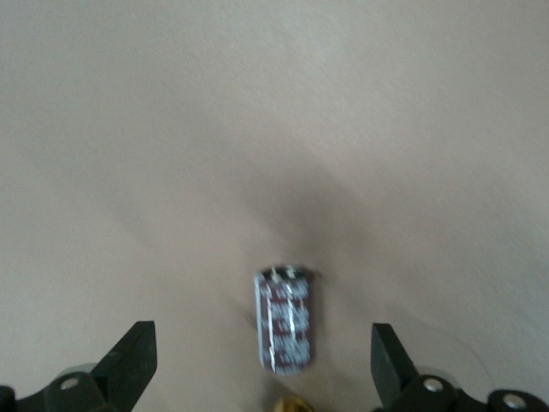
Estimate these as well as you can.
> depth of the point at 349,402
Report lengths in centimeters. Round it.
20 cm.
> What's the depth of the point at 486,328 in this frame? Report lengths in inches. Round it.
7 in.
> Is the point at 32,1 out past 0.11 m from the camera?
Yes.
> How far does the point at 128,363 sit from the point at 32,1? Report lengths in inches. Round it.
8 in.
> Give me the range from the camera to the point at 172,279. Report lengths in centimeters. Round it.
22 cm.
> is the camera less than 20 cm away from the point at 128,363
Yes.
